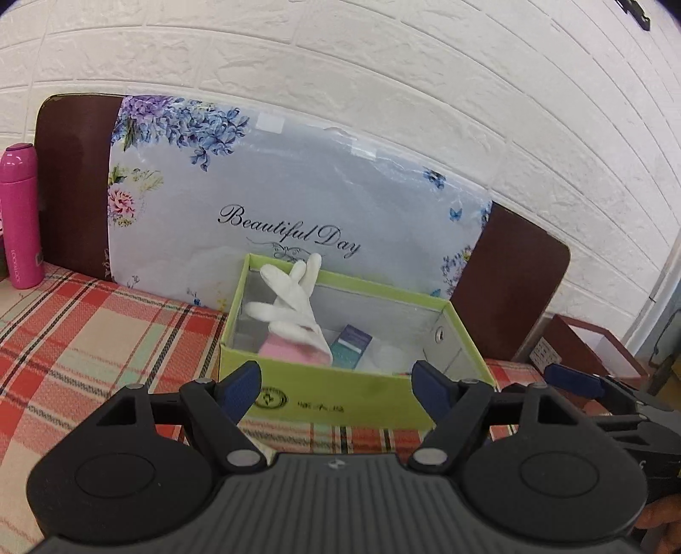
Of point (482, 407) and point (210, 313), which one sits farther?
point (210, 313)

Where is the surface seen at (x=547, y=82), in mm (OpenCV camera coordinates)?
(300, -290, 299)

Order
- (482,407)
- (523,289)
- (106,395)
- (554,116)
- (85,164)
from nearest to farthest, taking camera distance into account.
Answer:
(482,407), (106,395), (85,164), (554,116), (523,289)

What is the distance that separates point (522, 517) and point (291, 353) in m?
0.267

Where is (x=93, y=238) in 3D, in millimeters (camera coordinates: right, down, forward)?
(-332, -68, 336)

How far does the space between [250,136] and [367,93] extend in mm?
142

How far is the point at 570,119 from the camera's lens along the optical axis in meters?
0.327

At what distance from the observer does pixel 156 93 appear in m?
0.278

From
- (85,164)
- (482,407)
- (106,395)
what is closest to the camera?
(482,407)

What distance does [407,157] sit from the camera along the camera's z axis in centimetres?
35.1

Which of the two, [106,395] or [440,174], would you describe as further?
[440,174]

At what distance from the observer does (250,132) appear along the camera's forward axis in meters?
0.302

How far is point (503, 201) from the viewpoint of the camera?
39.4 cm

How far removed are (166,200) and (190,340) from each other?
16.7cm

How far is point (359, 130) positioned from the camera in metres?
0.335

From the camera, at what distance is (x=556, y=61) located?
27.9 centimetres

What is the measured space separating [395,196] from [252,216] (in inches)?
6.64

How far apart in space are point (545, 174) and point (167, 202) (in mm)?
519

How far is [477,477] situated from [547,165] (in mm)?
479

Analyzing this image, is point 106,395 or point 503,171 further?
point 503,171

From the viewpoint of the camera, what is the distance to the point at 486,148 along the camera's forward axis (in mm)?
354

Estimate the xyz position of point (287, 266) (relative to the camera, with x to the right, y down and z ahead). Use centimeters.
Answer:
(-5.8, -2.6, 37.4)

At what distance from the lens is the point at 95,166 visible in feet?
0.949
